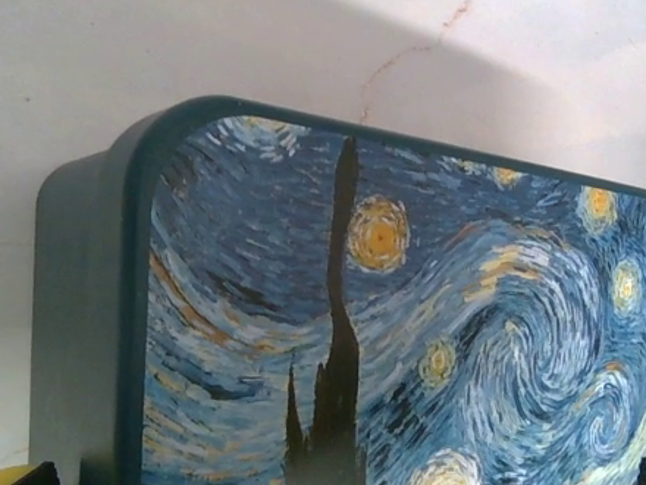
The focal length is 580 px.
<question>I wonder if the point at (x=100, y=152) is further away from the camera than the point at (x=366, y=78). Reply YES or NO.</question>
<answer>NO</answer>
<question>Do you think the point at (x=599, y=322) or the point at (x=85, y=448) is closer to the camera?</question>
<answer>point at (x=85, y=448)</answer>
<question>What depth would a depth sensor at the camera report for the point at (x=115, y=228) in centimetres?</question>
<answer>7.3</answer>
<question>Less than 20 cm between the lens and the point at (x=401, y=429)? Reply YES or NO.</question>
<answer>YES</answer>
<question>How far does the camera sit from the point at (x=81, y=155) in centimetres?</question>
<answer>13.7</answer>
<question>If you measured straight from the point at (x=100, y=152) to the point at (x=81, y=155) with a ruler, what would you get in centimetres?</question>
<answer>1.4</answer>
